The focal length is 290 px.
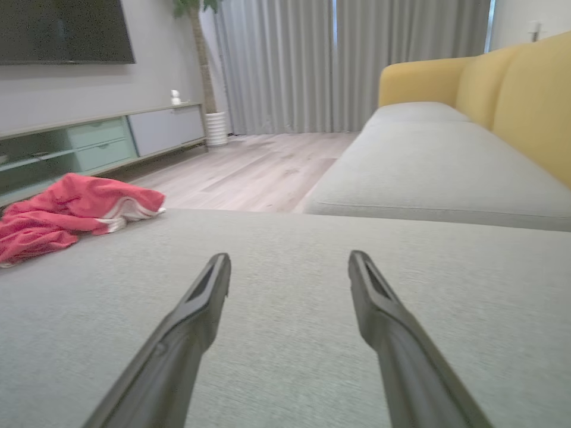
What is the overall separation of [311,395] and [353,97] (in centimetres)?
379.8

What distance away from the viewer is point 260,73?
3.88 m

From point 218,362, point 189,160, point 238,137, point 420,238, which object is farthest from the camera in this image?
point 238,137

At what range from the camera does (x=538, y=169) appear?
67.7cm

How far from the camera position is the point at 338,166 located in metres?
0.83

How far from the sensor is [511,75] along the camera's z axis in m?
1.17

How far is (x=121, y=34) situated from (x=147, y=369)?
3180mm

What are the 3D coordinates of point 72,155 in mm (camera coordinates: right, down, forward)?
(-1431, -395, 1977)

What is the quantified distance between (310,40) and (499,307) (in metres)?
3.90

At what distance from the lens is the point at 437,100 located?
246.0 centimetres

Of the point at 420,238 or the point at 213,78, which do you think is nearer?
the point at 420,238

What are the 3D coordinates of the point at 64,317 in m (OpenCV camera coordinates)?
(-0.225, 0.105, 0.285)

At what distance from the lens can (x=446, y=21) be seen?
9.874ft

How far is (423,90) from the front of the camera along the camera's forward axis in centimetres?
249.8

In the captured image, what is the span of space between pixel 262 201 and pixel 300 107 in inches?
100.86

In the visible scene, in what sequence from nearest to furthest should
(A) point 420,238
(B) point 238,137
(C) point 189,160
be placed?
1. (A) point 420,238
2. (C) point 189,160
3. (B) point 238,137

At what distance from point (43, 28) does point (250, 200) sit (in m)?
1.83

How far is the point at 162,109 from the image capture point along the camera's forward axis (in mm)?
2596

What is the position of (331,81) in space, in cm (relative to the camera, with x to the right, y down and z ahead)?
(54.2, -157.8, 360.9)

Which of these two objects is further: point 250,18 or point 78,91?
point 250,18

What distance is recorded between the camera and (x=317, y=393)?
0.613 feet

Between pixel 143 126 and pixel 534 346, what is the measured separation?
2709 mm

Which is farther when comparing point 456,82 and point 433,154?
point 456,82
